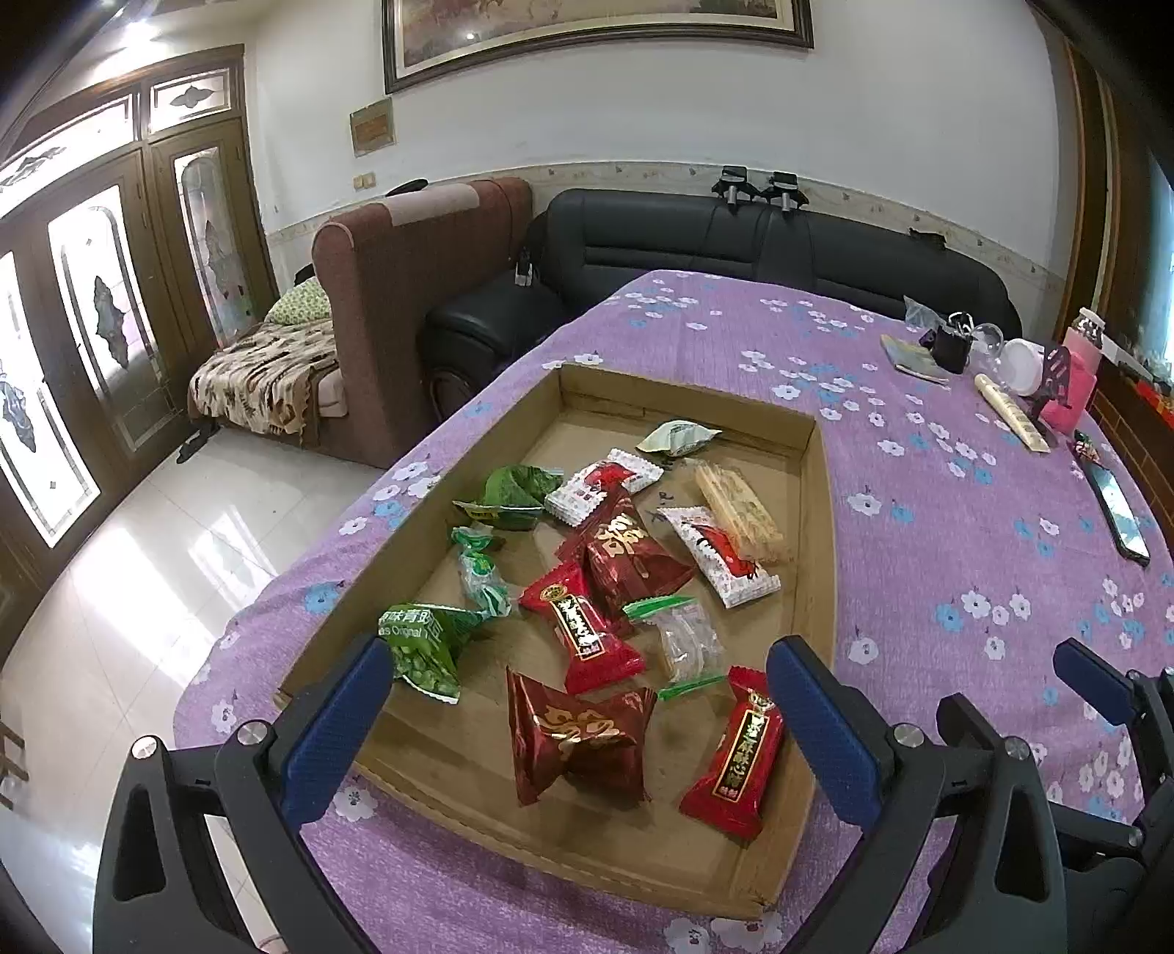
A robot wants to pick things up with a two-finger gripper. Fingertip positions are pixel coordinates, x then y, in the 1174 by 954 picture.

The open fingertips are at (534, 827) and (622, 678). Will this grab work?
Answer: No

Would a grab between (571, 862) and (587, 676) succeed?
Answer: No

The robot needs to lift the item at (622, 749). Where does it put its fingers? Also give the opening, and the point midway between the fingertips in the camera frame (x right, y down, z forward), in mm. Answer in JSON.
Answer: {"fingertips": [[489, 749], [674, 745]], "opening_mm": 73, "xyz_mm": [0, 94, 157]}

